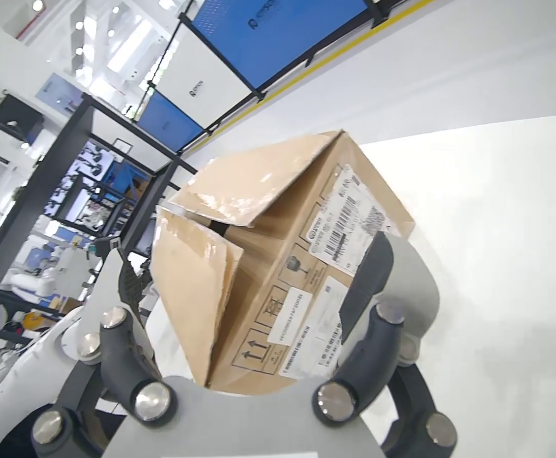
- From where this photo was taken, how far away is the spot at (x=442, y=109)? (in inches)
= 43.5
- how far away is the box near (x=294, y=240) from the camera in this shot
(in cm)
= 19.3
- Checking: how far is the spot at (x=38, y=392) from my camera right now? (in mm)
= 369
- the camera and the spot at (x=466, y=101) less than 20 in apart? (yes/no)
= no
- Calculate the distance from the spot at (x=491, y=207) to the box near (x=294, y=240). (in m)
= 0.207
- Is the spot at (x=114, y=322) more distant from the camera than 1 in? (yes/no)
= yes
